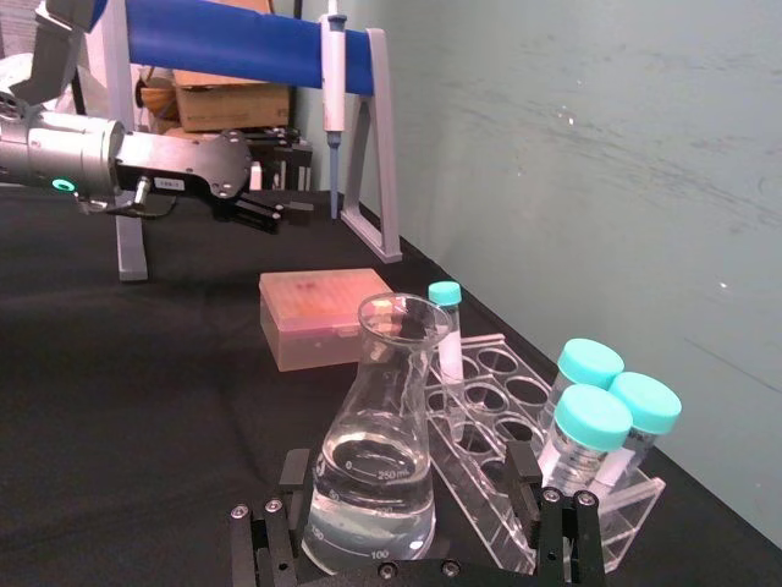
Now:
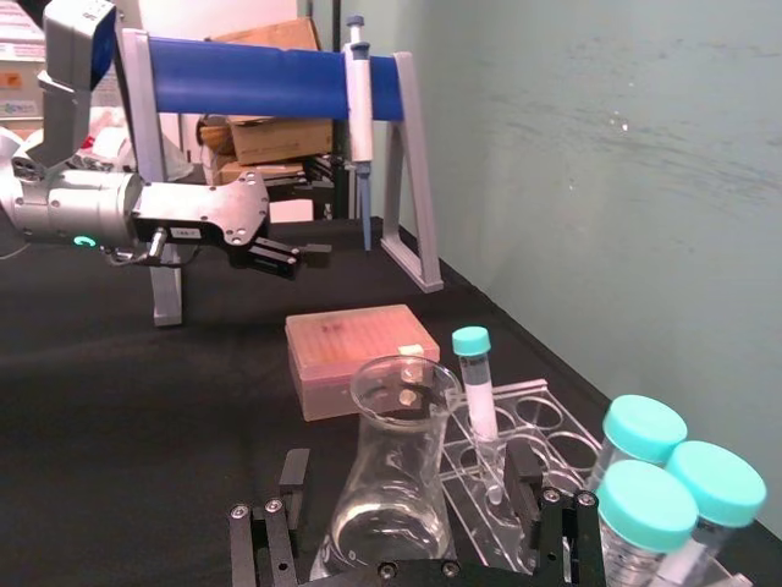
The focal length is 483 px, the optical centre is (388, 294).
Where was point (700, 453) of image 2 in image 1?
[634, 380]
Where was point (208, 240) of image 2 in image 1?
[191, 192]
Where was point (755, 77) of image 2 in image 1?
[684, 85]
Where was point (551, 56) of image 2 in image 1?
[508, 49]
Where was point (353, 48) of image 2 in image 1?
[330, 19]
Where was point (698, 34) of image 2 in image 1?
[639, 42]
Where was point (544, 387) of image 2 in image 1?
[501, 340]
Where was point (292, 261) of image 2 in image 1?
[277, 216]
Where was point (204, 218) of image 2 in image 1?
[189, 170]
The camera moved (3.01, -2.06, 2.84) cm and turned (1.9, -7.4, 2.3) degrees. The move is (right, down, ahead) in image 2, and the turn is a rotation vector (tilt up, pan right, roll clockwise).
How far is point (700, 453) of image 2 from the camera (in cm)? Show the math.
In image 1: (634, 380)
Lens distortion: small
With the camera's turn undone = (634, 380) rotated by (-1.9, 7.4, -2.3) degrees = (725, 392)
Disparity in y = 392 - 453 = -61 px
Pixels from centre = 392 - 294 = 98 px
Depth = (focal length * move down - pixels from centre * move ahead) / disparity = (483 * (-2.06) - 98 * 2.84) / (-61) = (-994.98 - 278.32) / (-61) = -1273.3 / (-61) = 20.9 cm
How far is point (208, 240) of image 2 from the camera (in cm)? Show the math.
In image 1: (191, 192)
Lens distortion: small
With the camera's turn undone = (191, 192) rotated by (-1.9, 7.4, -2.3) degrees = (258, 219)
Disparity in x = 258 - 208 = 50 px
Pixels from centre = 258 - 388 = -130 px
Depth = (focal length * move right - pixels from centre * move ahead) / disparity = (483 * 3.01 - (-130) * 2.84) / 50 = (1453.83 - (-369.2)) / 50 = 1823.03 / 50 = 36.5 cm
